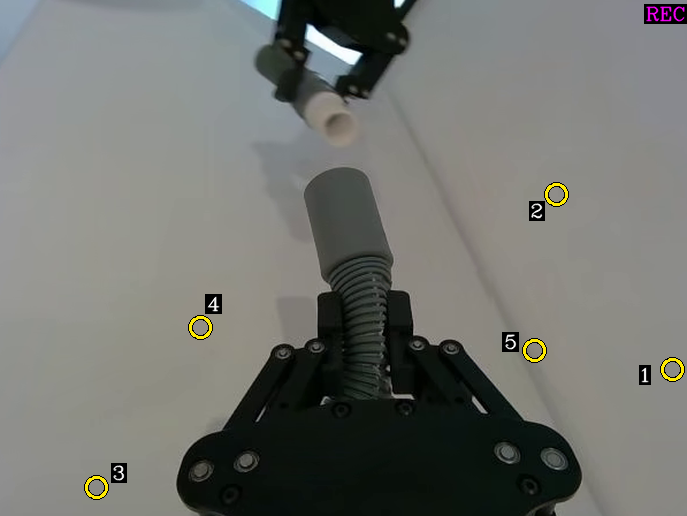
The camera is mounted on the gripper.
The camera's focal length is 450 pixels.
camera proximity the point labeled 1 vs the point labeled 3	The point labeled 3
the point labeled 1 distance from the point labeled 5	138 mm
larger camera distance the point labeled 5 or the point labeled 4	The point labeled 5
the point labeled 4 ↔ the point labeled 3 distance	108 mm
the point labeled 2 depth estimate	547 mm
